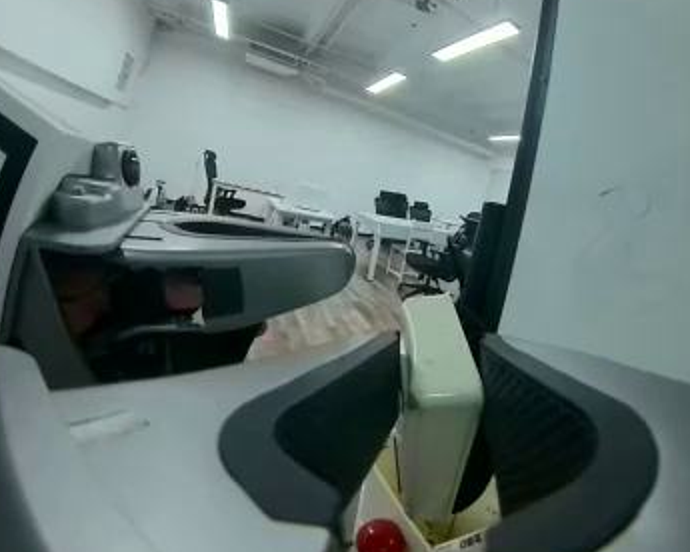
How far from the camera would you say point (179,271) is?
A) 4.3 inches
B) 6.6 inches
A)
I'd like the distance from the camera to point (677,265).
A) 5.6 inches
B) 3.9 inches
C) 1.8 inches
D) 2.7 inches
B)
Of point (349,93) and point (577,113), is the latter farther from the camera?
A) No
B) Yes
A)
